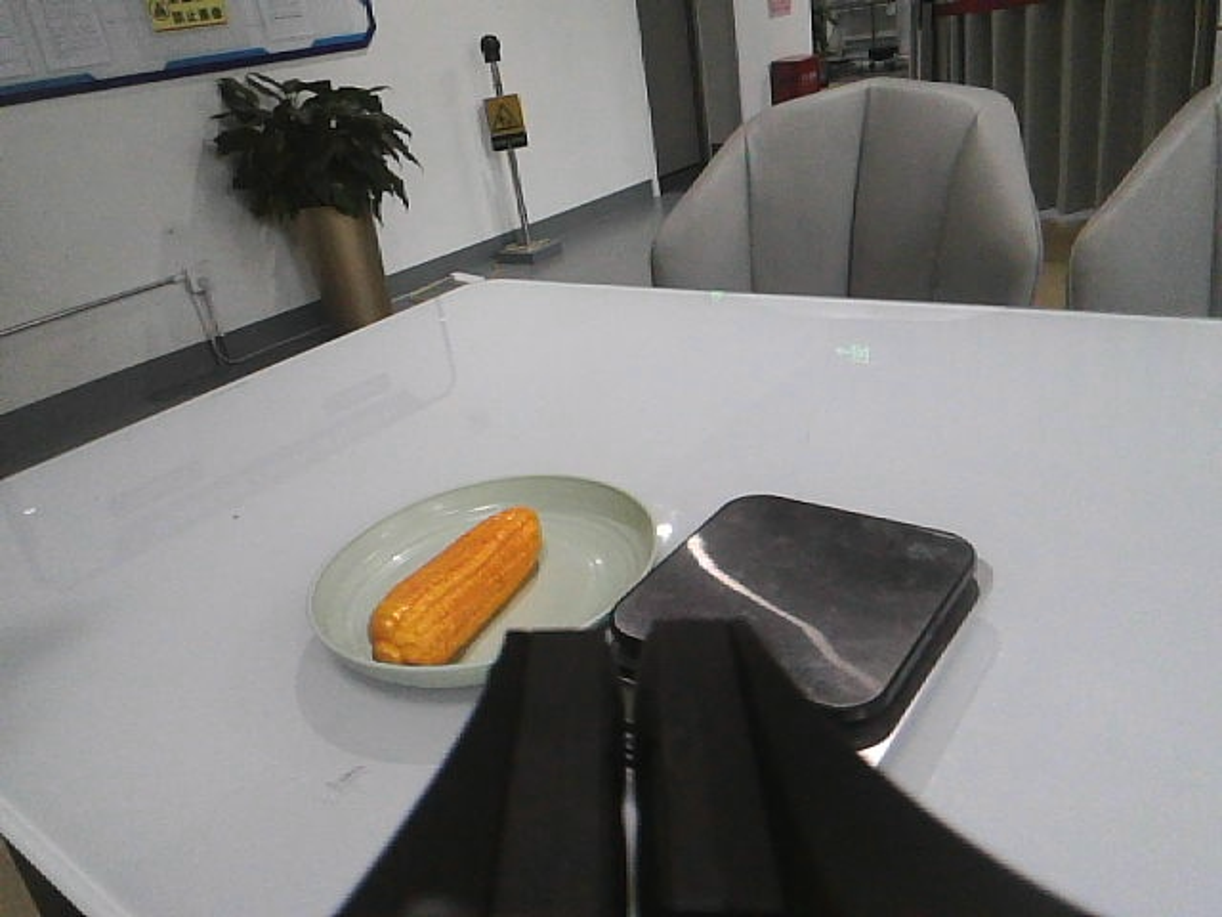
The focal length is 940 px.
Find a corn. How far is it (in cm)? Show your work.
Position in the image: (434, 612)
Endpoints: (429, 559), (490, 620)
Span in pixels = sqrt((490 - 429)^2 + (620 - 559)^2) = 86 px
Real span ≈ 4.5 cm
Distance from the camera = focal length * real span / span in pixels = 940 * 4.5 / 86 = 49.2 cm
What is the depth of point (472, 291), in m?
1.211
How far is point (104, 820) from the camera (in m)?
0.431
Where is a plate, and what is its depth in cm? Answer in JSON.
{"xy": [596, 554], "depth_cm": 55.4}
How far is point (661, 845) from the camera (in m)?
0.075
